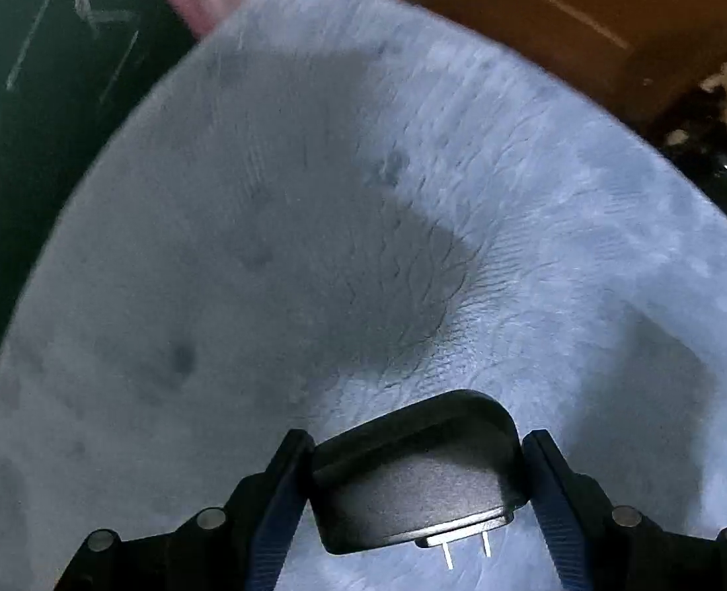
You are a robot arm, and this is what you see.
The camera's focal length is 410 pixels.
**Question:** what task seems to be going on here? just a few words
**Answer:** picking up or moving a plug adapter

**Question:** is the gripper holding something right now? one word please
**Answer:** yes

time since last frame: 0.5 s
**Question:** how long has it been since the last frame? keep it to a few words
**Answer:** 0.5 seconds

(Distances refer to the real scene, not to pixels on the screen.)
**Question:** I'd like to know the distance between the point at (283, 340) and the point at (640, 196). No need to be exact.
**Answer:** roughly 22 centimetres

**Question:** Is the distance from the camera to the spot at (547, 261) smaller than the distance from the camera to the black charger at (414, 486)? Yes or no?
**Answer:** no

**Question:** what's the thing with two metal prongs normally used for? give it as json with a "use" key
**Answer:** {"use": "plugging into a wall outlet to supply power"}

